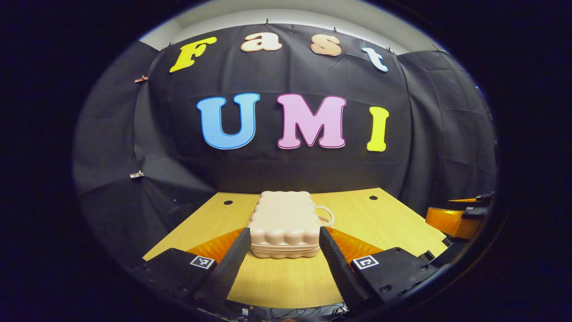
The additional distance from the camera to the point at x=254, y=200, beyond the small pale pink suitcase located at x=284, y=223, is thirty-seven centimetres.
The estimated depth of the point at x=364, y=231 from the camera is forty-six centimetres.
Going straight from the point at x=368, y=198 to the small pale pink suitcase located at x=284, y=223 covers sixty-one centimetres.
